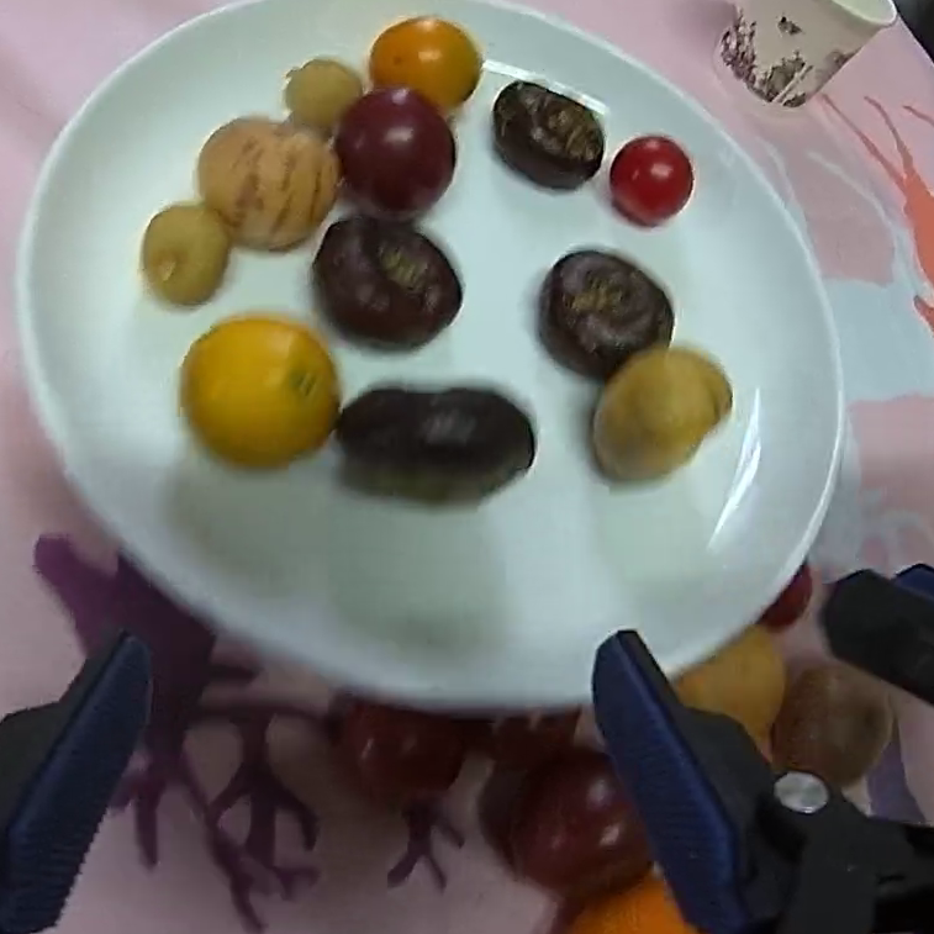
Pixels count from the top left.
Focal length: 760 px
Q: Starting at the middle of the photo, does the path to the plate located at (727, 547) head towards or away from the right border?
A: towards
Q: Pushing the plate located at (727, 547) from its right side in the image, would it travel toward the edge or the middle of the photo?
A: the middle
